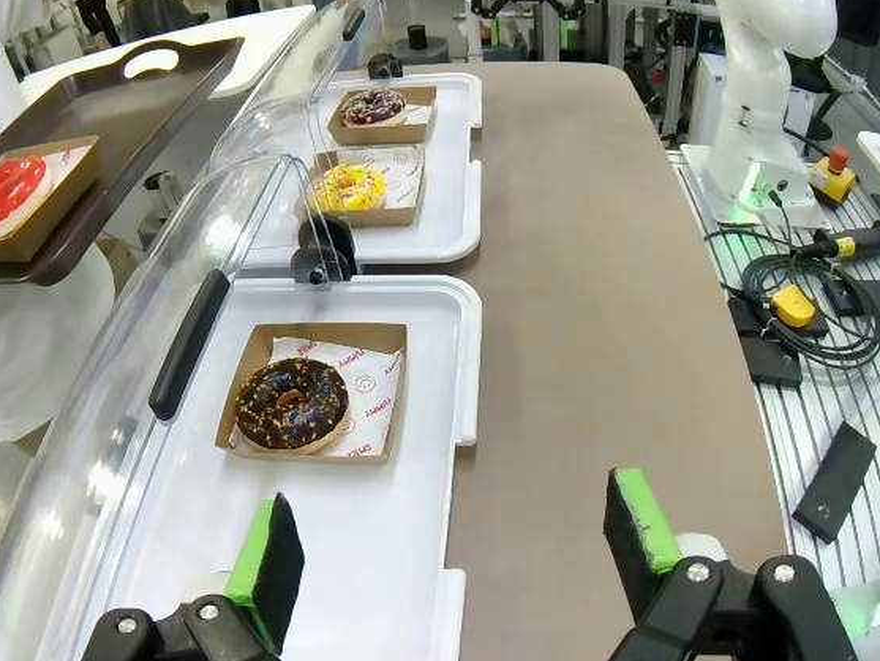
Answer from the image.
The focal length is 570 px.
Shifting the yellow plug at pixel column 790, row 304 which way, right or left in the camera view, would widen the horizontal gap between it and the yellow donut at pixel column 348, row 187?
right
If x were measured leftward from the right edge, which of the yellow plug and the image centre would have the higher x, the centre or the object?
the centre
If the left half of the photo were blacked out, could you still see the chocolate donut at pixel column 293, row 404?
no
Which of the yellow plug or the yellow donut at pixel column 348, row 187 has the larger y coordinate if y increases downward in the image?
the yellow plug
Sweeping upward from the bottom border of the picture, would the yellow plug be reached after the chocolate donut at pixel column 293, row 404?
yes
